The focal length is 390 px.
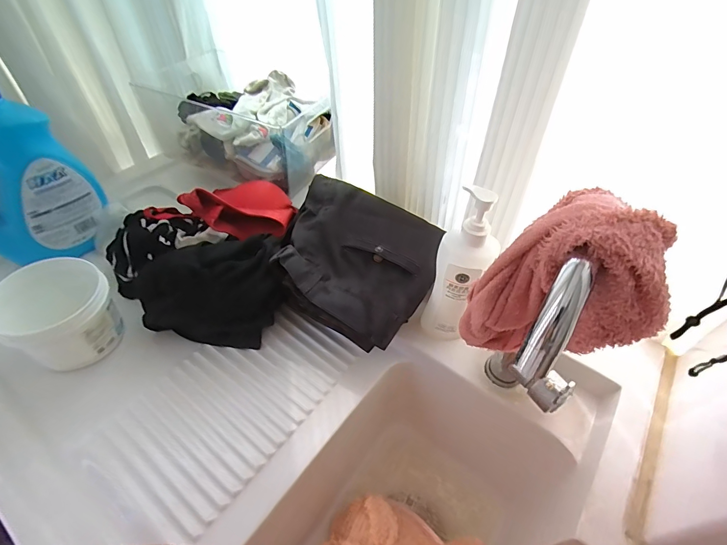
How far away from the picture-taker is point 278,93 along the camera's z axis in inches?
28.96

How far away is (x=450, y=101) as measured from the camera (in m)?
0.462

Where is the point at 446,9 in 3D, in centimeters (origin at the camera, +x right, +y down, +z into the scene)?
(8.6, -27.2, 39.8)

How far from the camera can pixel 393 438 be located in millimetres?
593

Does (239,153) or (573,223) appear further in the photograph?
(239,153)

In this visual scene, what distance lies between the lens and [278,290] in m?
0.493

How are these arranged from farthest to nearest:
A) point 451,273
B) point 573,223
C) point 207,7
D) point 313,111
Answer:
point 207,7, point 313,111, point 451,273, point 573,223

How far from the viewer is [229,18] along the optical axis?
80.6 centimetres

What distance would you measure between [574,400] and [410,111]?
42.9cm

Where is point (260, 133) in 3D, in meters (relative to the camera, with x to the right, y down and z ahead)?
(-0.177, -0.240, 0.664)

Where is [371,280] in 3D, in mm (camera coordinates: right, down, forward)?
(11, 10, 511)

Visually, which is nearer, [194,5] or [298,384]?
[298,384]

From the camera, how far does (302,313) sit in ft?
1.701

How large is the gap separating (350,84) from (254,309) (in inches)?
14.57

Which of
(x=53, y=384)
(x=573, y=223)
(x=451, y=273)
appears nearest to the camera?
(x=573, y=223)

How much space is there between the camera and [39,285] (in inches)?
19.20

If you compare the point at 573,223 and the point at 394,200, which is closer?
the point at 573,223

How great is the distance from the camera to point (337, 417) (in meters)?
0.478

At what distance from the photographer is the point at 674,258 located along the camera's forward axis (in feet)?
1.611

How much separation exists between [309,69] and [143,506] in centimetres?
111.2

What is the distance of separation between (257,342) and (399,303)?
199 mm

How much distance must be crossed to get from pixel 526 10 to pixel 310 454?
0.514m

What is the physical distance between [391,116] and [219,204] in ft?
0.884
